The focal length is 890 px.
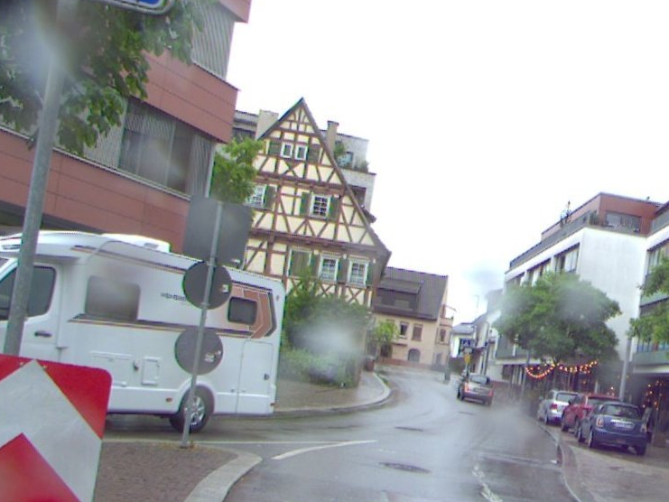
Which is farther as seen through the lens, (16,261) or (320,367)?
(320,367)

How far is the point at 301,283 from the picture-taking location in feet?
142

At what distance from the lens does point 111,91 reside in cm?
932

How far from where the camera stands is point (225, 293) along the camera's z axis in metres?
12.0

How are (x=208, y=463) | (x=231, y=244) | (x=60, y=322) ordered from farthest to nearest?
1. (x=60, y=322)
2. (x=231, y=244)
3. (x=208, y=463)

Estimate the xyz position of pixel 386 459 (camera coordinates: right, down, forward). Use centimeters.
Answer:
(83, 331, 1478)

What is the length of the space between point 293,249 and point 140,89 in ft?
127

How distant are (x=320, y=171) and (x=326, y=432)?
29411 millimetres

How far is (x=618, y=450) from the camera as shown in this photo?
83.7 ft

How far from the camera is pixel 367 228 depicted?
46.6 meters

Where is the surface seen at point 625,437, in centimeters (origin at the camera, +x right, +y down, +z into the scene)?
(820, 506, 2419)

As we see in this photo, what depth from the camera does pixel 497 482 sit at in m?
13.3

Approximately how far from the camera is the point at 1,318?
12204 millimetres

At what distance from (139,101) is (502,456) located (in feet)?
41.1

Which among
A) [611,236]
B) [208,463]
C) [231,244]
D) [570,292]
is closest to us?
[208,463]

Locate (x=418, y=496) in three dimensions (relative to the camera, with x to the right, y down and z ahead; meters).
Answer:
(0.98, 2.85, 10.66)

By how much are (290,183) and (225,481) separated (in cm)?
3826

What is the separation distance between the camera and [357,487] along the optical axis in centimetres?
1075

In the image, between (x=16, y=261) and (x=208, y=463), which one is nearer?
(x=208, y=463)

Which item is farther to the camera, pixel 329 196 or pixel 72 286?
pixel 329 196

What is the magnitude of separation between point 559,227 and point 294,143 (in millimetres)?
21891

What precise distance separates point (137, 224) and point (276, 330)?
6141 mm

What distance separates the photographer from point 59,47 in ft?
13.2
